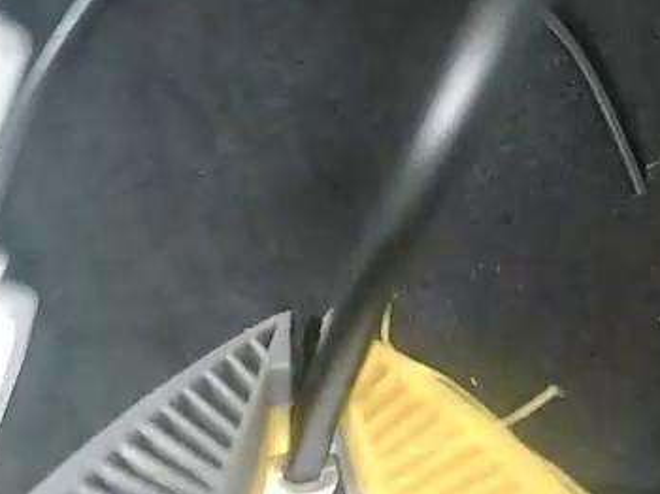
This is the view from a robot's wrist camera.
Query: How far off is the spot at pixel <642, 261> from whoever took this picture?
A) 7 inches B) 13 inches
Result: A
Query: How far off is the spot at pixel <83, 234> from whoever took this picture?
A) 15 inches B) 7 inches C) 3 inches D) 1 inch
Result: B
Query: How far off is the spot at pixel <527, 240> from whoever took this picture?
A) 25 inches B) 48 inches C) 13 inches D) 7 inches
Result: D
